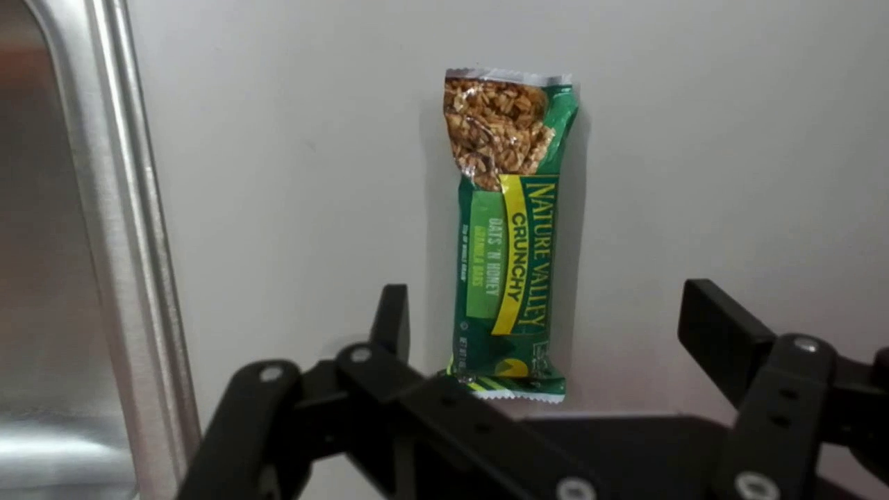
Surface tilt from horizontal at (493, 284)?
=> ~8°.
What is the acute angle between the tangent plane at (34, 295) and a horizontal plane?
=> ~2°.
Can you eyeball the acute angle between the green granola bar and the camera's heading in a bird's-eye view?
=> ~1°.
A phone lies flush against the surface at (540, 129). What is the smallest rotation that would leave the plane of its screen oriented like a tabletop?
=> ~30°.
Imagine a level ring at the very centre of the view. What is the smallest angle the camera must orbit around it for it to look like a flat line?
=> ~77°.
